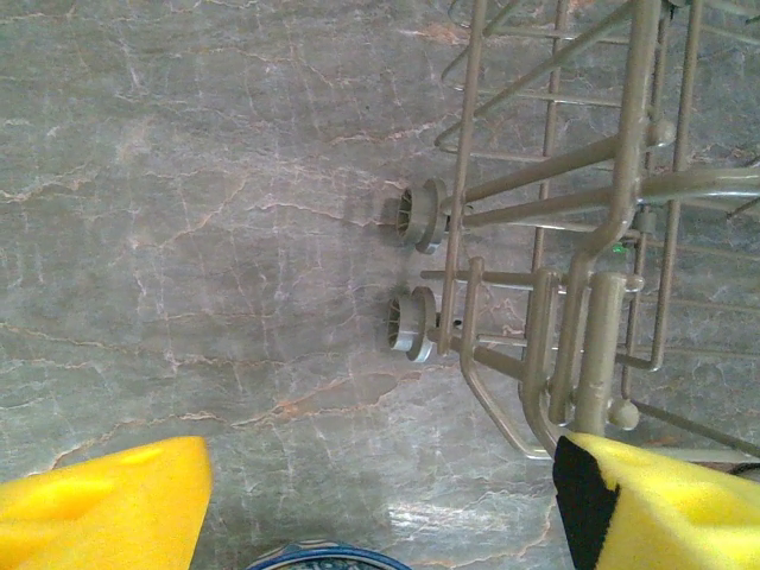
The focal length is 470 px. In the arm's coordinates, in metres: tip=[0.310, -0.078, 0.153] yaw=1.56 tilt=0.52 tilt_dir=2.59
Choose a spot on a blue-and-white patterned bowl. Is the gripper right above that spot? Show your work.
Blue-and-white patterned bowl: at (330, 551)
Going straight down, the gripper lands at: (301, 355)
Error right in the image ≈ 0.004 m
Error up in the image ≈ -0.069 m
Image right, in the arm's axes = (cos(yaw), sin(yaw)) = (cos(1.56), sin(1.56)) = (0.011, 1.000)
Image up, in the arm's axes = (-sin(yaw), cos(yaw)) = (-1.000, 0.011)
Move = error right · image right + error up · image up = 0.004 · (0.011, 1.000) + (-0.069) · (-1.000, 0.011) = (0.069, 0.003) m
Target = tip + move = (0.310, -0.078) + (0.069, 0.003) = (0.379, -0.075) m
Length of the move = √(0.069² + 0.003²) = 0.069 m
Lined up (within 0.02 m)? 0.069 ≥ 0.02, so no
